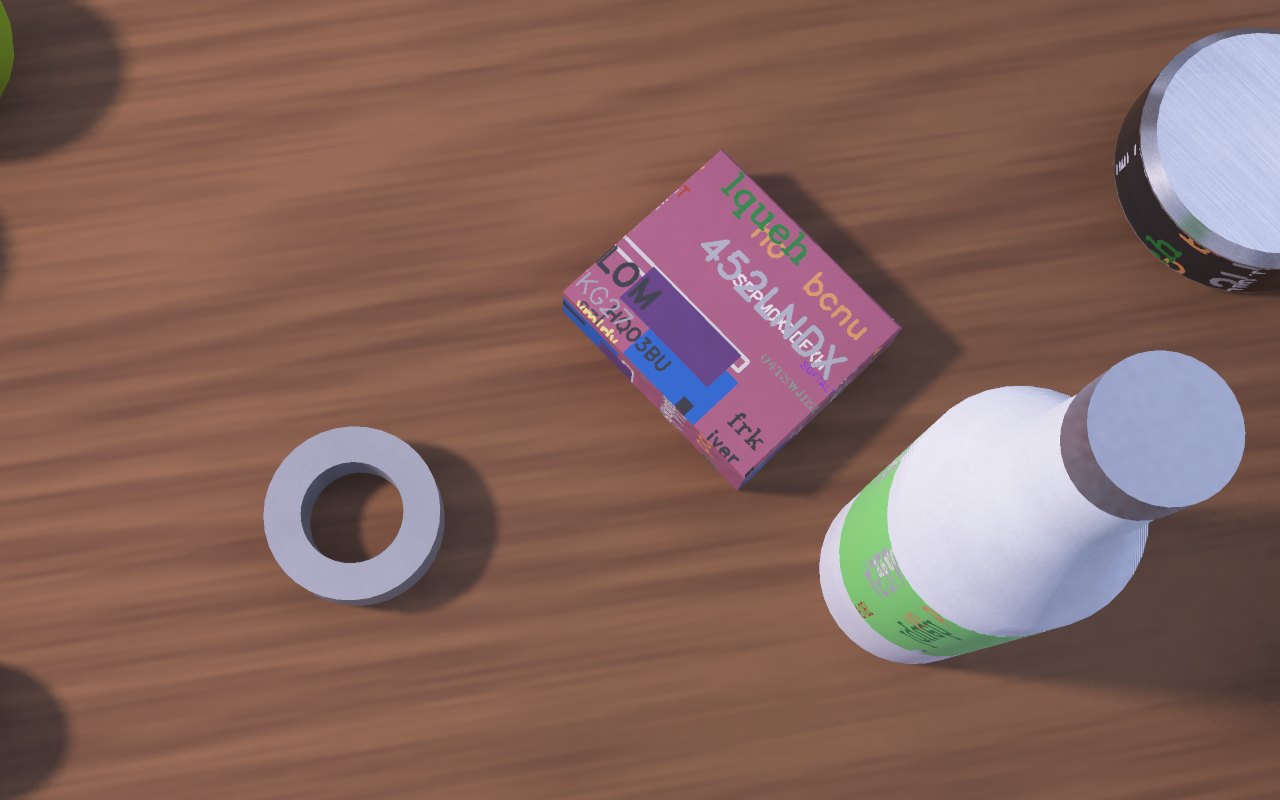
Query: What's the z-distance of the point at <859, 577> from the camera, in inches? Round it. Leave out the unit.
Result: 18
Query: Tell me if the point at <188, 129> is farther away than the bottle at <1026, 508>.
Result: Yes
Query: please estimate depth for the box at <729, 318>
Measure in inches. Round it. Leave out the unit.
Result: 20
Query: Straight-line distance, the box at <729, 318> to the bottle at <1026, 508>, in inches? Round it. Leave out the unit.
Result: 7
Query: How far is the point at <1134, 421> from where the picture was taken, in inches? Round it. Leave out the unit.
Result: 12
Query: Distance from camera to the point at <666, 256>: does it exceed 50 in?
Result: No
